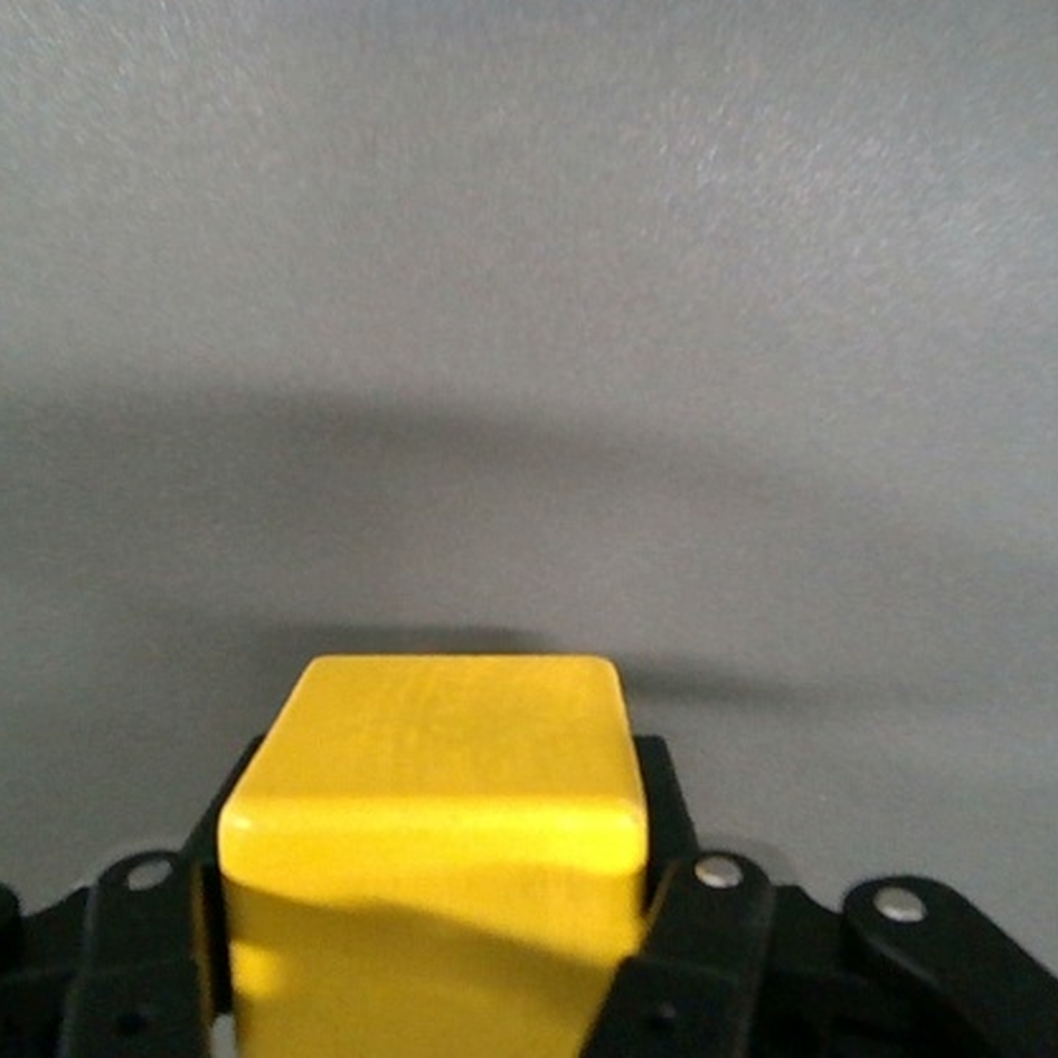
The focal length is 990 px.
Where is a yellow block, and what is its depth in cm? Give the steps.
Pixel: (435, 818)
Edge pixels: (222, 856), (645, 856)
Size in the image = 645 - 222 = 423 px
True size ~ 4.8 cm
Distance = focal length * true size / size in the image = 990 * 4.8 / 423 = 11.2 cm
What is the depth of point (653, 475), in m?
0.185
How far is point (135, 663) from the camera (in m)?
0.191
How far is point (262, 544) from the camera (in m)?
0.187
